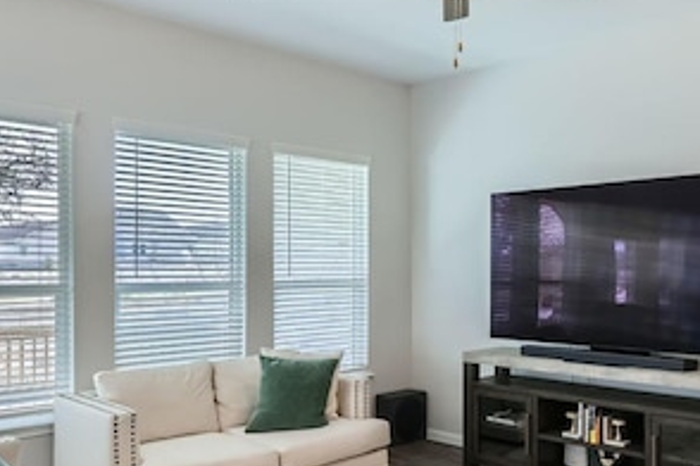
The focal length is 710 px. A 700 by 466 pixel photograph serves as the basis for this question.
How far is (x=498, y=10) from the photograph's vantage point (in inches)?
162

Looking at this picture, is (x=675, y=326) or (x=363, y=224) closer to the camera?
(x=675, y=326)

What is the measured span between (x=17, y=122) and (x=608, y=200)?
3.33 meters

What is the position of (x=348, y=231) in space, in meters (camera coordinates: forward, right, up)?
(5.56, 0.02, 0.00)

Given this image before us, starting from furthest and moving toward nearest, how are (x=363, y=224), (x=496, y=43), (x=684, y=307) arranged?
1. (x=363, y=224)
2. (x=496, y=43)
3. (x=684, y=307)

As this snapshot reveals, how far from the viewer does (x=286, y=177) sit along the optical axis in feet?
17.1

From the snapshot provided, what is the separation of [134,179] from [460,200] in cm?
233

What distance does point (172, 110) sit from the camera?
4.65 meters

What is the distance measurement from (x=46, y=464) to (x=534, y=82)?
12.6 ft

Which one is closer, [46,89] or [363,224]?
[46,89]

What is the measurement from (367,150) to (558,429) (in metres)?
2.58

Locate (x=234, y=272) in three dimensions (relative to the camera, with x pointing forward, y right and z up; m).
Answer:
(4.95, -0.74, -0.27)

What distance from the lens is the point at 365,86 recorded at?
223 inches

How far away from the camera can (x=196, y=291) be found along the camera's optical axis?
4763mm

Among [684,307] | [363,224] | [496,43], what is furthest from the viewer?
[363,224]

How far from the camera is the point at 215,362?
4.42 meters

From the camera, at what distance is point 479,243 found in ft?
17.4

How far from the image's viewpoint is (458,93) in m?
5.50

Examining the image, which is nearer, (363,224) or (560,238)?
(560,238)

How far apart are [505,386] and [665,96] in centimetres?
207

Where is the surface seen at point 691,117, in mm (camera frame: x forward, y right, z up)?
(4065, 2060, 696)

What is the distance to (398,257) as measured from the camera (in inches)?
229

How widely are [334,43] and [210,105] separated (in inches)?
36.0
